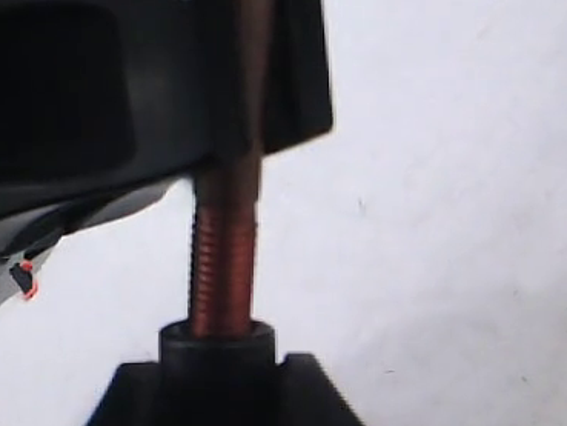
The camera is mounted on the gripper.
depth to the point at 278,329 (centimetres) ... 43.7
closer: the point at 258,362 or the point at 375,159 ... point at 258,362
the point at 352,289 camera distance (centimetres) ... 42.3
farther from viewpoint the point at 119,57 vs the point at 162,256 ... point at 162,256
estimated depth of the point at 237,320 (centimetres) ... 10.7
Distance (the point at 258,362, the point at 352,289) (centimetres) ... 32.0
